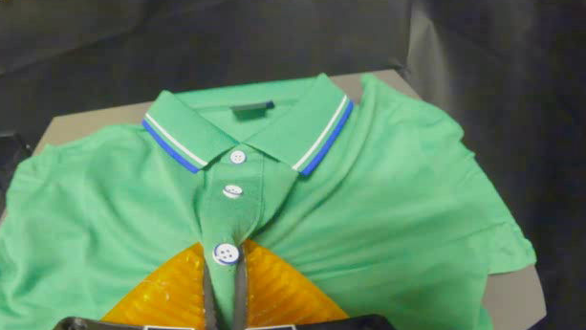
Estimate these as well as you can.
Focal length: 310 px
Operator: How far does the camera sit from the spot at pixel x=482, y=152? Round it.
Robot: 0.51 meters.
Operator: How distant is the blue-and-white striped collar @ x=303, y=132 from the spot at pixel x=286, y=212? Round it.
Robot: 0.06 meters.
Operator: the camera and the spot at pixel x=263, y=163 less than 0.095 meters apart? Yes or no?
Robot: No.
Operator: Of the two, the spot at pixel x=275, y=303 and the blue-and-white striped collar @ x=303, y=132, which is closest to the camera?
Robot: The spot at pixel x=275, y=303.
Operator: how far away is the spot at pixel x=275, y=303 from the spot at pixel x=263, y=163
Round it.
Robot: 0.10 meters.
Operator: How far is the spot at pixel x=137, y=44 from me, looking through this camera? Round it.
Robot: 0.49 meters.
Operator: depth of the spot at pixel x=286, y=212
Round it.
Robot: 0.16 meters.
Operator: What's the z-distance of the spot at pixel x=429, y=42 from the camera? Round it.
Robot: 0.51 meters.
